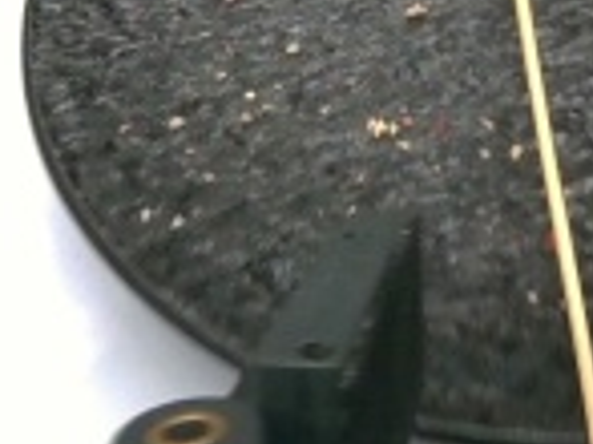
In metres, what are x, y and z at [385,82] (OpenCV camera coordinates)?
(0.018, -0.028, 0.179)

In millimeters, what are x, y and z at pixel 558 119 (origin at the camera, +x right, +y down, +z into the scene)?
(52, -21, 169)

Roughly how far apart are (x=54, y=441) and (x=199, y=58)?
7.6 cm

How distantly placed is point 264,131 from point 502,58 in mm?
51

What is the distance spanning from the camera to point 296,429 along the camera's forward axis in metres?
0.07

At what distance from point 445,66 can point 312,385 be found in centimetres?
12.0

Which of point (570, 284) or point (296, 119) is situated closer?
point (570, 284)

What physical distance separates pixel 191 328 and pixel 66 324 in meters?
0.04

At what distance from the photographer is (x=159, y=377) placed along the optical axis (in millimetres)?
165

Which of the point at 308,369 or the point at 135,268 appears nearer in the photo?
the point at 308,369

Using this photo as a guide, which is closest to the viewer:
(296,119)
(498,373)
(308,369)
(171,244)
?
(308,369)

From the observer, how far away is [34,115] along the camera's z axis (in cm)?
16.9

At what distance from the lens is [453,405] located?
129 mm

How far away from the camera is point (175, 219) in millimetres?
158

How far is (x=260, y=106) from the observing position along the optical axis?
17.7 cm

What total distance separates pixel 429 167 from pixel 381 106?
18mm

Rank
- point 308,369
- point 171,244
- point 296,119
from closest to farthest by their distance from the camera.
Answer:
point 308,369, point 171,244, point 296,119

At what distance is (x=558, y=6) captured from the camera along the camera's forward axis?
7.26 inches

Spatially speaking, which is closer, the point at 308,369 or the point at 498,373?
the point at 308,369

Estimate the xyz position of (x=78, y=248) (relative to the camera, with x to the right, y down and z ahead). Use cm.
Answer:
(-4.0, 0.5, 18.3)

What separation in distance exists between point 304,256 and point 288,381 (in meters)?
0.08

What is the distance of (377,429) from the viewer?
0.272 ft

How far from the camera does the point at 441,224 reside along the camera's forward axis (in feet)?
0.52
